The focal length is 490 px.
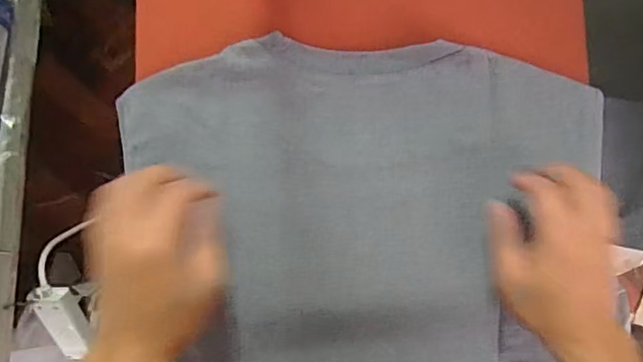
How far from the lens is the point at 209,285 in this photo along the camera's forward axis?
1.160 feet

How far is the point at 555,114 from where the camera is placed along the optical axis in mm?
415

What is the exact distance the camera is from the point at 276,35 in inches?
16.21

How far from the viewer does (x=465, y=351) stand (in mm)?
394

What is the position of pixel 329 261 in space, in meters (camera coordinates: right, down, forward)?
(0.009, 0.067, 0.399)

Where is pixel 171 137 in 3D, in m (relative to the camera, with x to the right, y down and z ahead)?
(-0.120, -0.034, 0.415)

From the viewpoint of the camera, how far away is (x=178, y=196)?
0.342 metres

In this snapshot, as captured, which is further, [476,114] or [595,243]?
[476,114]

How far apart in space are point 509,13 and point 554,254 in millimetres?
228

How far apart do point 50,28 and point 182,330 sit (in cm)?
129.1

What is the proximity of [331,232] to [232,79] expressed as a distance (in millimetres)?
151

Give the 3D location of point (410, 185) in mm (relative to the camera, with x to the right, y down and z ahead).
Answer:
(77, 5, 411)

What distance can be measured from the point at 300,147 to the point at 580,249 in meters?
0.232

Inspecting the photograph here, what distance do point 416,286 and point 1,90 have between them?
0.479 m

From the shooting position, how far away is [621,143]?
1.726ft

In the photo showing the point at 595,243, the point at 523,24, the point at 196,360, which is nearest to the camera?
the point at 595,243

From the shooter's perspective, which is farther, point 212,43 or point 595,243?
point 212,43

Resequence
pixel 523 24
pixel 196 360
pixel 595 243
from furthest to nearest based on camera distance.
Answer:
1. pixel 523 24
2. pixel 196 360
3. pixel 595 243

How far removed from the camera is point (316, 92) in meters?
0.417

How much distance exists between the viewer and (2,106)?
0.561 m

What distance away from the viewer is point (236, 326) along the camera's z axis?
39.4cm

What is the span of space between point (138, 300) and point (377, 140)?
222 millimetres

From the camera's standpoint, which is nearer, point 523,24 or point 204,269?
point 204,269
